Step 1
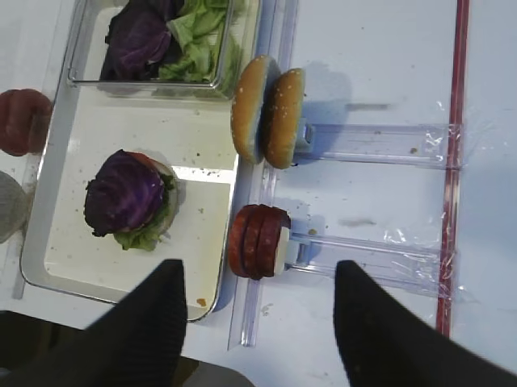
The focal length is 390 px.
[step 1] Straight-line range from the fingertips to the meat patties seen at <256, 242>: 21 cm.
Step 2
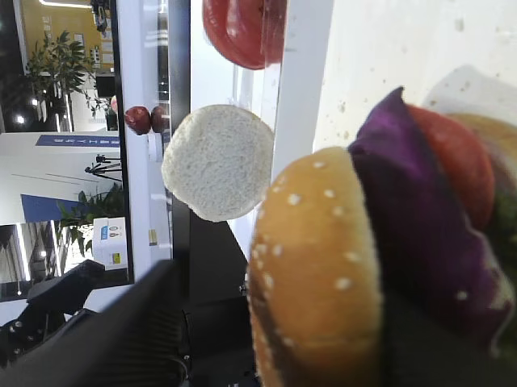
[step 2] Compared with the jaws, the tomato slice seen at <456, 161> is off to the right.
